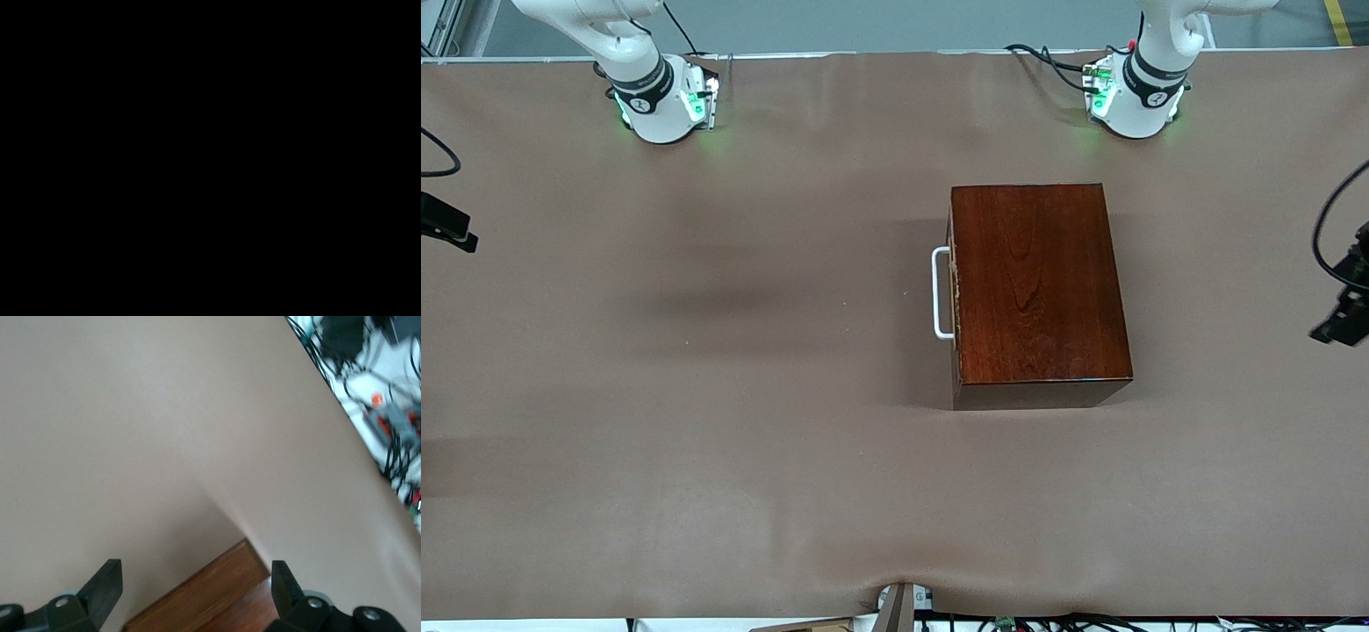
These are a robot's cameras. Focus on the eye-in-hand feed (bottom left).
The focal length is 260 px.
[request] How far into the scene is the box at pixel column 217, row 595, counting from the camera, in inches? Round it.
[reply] 17 in
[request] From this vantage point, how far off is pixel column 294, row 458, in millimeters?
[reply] 587 mm
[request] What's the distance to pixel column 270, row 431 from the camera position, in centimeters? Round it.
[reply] 58 cm
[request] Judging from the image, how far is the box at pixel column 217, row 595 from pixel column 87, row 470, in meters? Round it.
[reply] 0.38 m
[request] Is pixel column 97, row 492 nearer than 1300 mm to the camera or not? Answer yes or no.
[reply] yes
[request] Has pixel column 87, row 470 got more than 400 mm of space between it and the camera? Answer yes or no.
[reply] yes
